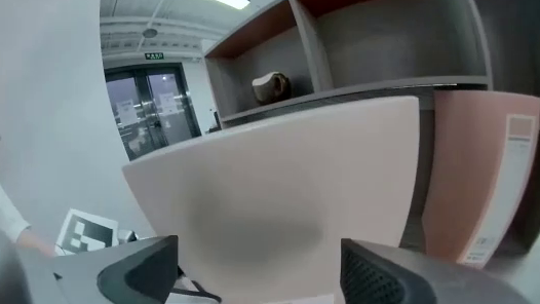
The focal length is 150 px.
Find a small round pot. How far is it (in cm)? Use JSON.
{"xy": [272, 87], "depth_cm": 34.5}
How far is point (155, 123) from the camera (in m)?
2.821
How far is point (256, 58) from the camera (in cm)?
45.6
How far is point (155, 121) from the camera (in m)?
2.820
